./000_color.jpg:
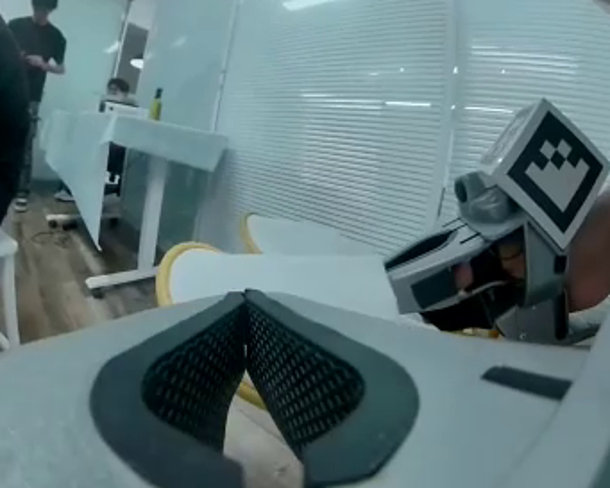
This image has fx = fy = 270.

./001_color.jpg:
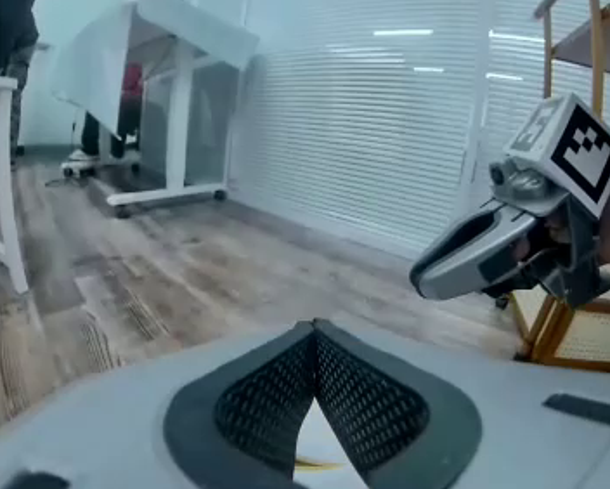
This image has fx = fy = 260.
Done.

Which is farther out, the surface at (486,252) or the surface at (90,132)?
The surface at (90,132).
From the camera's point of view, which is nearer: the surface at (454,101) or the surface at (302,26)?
The surface at (454,101).
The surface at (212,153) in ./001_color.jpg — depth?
127.1 cm.
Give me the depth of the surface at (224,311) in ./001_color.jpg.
52.2 cm.
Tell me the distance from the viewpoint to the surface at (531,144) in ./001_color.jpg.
16.2 cm.
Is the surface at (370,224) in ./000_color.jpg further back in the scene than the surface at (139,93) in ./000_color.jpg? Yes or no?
No.
